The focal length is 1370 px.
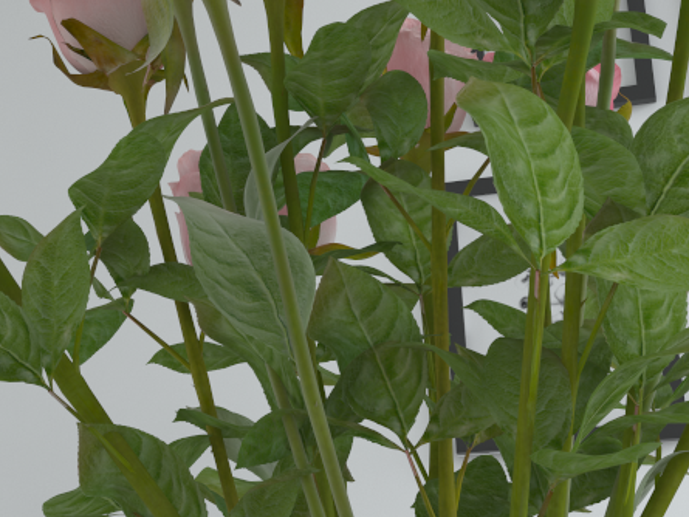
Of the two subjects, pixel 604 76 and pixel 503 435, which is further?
pixel 503 435

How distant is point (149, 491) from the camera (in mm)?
412

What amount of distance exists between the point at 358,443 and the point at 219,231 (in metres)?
1.15

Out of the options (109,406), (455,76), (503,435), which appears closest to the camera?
(455,76)

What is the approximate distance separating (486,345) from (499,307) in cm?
109

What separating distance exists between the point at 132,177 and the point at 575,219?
0.14 metres

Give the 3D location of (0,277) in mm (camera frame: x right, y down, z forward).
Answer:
(-108, 6, 424)

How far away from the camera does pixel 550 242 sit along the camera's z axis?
0.34m

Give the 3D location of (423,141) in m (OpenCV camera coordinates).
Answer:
(0.03, -0.05, 0.59)

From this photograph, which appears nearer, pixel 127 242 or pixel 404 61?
pixel 127 242

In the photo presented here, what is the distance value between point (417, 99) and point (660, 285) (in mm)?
148

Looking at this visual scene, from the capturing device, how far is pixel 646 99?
5.11 feet

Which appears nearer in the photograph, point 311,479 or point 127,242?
point 311,479

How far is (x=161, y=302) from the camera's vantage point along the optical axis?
1.61 meters

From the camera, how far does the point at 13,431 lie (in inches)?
62.9

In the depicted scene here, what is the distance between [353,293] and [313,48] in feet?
0.26

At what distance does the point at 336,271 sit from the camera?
16.3 inches

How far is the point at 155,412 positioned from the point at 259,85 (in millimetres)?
416

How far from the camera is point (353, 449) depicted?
1511mm

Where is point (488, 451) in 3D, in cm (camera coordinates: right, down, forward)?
(15, 20, 147)

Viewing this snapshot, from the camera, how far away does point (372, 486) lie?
1.49 m

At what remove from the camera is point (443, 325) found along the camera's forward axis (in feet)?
1.53

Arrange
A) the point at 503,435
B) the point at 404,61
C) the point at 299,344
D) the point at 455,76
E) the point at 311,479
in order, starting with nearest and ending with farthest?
the point at 299,344 → the point at 311,479 → the point at 455,76 → the point at 503,435 → the point at 404,61
